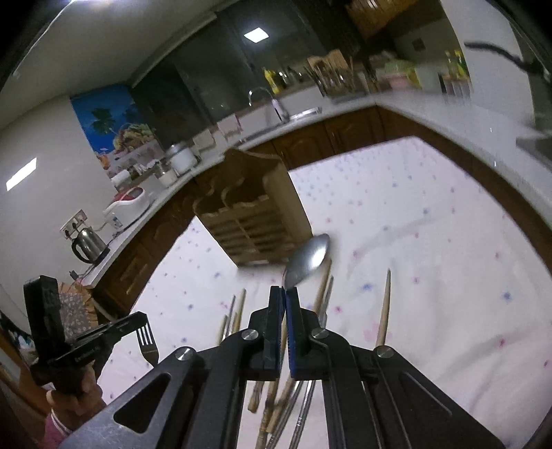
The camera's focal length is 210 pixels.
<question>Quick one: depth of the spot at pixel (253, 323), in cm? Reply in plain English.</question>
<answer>Estimated at 9.3 centimeters.</answer>
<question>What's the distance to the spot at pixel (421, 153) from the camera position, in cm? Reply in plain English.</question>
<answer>Its depth is about 39.6 centimeters.</answer>
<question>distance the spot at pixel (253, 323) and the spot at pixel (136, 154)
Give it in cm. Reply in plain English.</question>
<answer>I get 237.9 centimeters.</answer>
